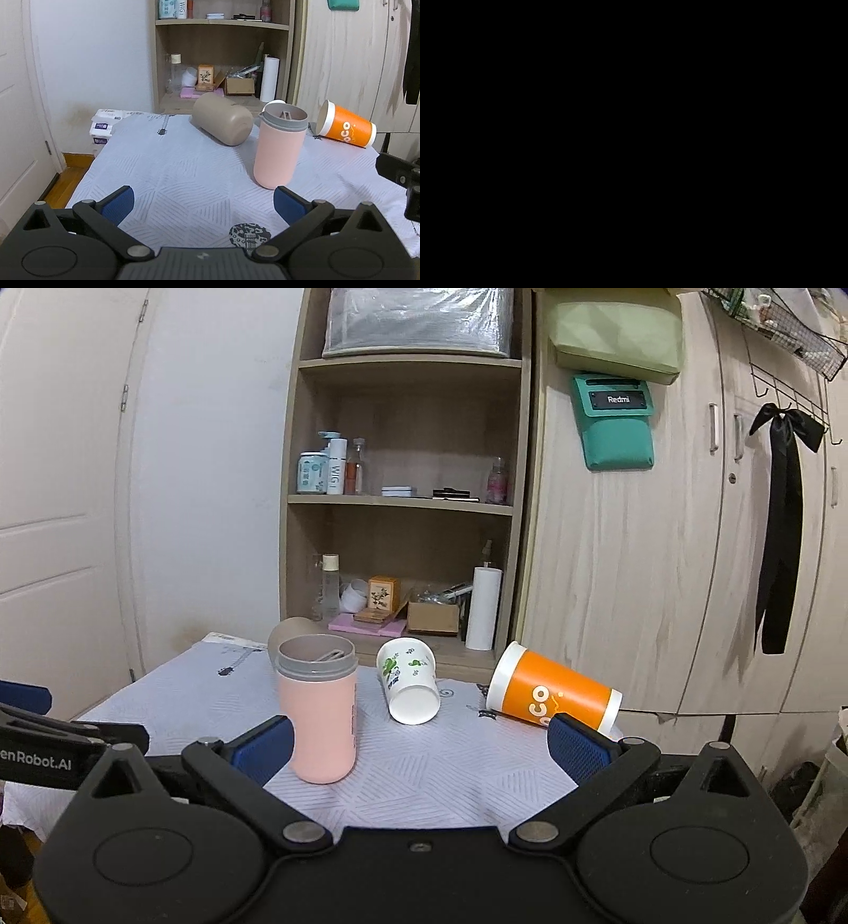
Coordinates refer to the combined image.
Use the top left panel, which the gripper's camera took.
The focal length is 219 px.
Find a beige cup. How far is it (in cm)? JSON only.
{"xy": [222, 122], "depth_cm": 37.4}
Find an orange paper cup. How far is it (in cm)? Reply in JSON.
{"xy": [345, 128], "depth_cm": 38.7}
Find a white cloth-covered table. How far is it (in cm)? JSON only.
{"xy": [169, 179], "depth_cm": 31.8}
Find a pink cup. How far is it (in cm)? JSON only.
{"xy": [278, 150], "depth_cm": 26.5}
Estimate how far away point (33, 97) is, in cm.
103.8
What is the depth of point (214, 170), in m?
0.338
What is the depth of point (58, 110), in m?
1.205
